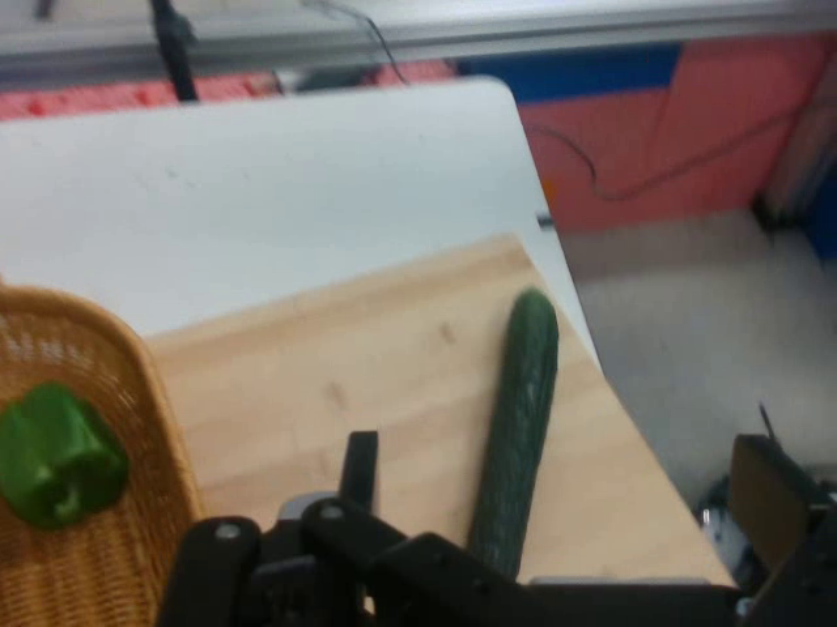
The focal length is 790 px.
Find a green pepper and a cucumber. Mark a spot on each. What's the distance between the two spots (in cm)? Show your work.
Green pepper: pixel (56, 457), depth ≈ 47.3 cm
Cucumber: pixel (519, 418), depth ≈ 51.8 cm
Gap across the image ≈ 28.1 cm
Depth gap = 51.8 − 47.3 = 4.5 cm
Total distance = √(gap across the image² + depth gap²) = √(28.1² + 4.5²) = 28.5 cm
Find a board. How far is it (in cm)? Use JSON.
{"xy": [381, 379], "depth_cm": 57.8}
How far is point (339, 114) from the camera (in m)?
0.760
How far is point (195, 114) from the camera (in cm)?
76.0
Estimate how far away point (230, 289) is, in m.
0.635
